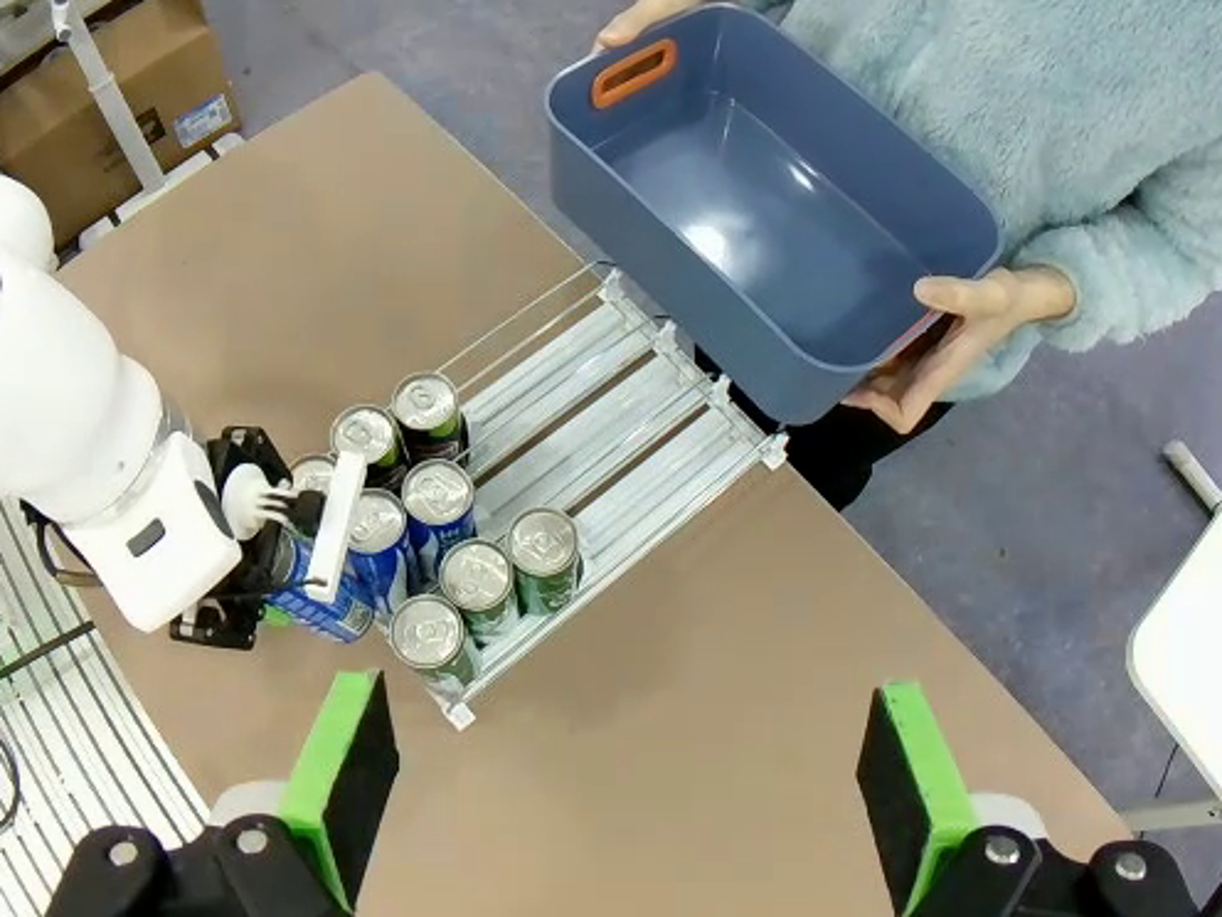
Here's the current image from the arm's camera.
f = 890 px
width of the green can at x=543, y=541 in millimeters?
about 48 millimeters
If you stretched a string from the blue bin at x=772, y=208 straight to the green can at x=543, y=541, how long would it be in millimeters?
about 314 millimeters
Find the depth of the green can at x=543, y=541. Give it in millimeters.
about 621 millimeters
